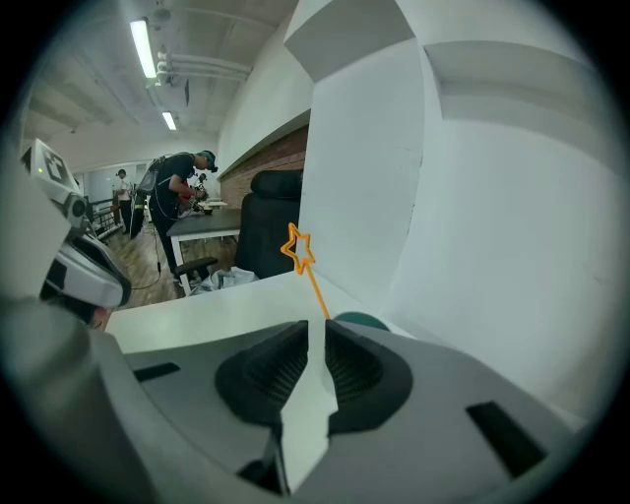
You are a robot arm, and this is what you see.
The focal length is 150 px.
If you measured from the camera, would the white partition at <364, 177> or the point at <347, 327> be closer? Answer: The point at <347, 327> is the nearer one.
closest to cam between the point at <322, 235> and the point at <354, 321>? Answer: It's the point at <354, 321>.
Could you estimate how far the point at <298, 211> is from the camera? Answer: About 702 millimeters from the camera.
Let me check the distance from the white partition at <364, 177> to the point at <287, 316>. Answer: I get 370 millimeters.
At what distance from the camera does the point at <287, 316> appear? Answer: Maybe 307 millimeters.
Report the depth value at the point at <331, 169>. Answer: About 412 millimeters.
